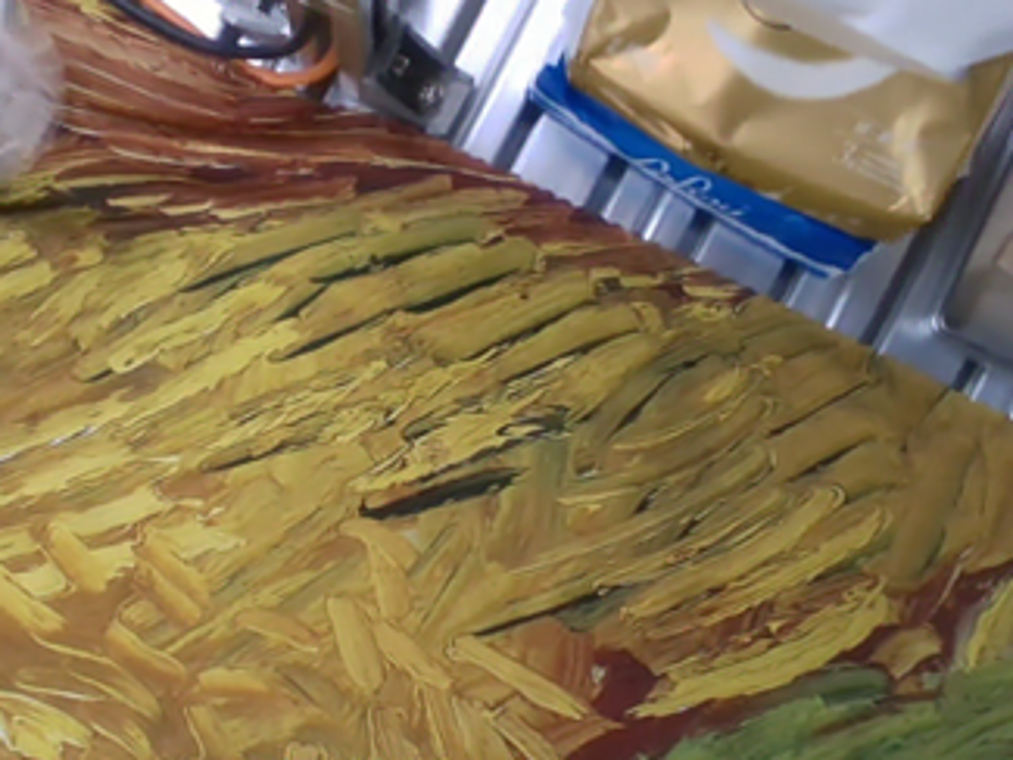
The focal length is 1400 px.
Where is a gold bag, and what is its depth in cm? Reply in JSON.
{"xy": [843, 135], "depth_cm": 47.4}
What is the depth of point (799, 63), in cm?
47.3
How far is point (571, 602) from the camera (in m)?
0.546
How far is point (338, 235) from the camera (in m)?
0.549
